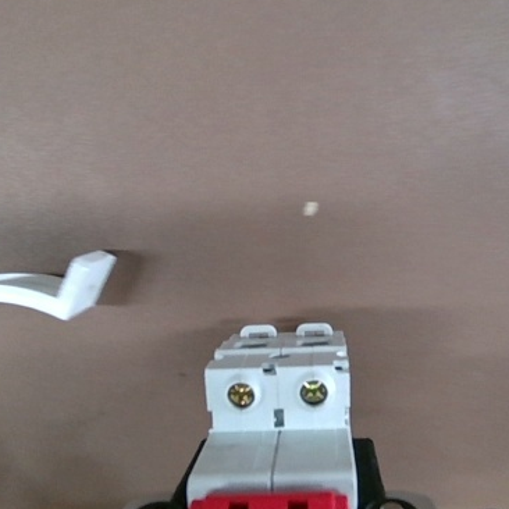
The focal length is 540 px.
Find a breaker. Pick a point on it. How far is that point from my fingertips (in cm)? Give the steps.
Where the fingertips would meet: pixel (286, 466), depth ≈ 16.4 cm
Breaker: pixel (277, 472), depth ≈ 11.7 cm
Ahead = object depth − fingertip depth = 11.7 − 16.4 = -4.7 cm
Right of the fingertips ≈ 0.1 cm
Down from the fingertips ≈ -1.6 cm
Distance = √(ahead² + right² + down²) = √((-4.7)² + 0.1² + (-1.6)²) = 5.0 cm
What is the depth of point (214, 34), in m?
0.18
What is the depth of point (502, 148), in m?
0.18
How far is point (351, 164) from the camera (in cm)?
18.2
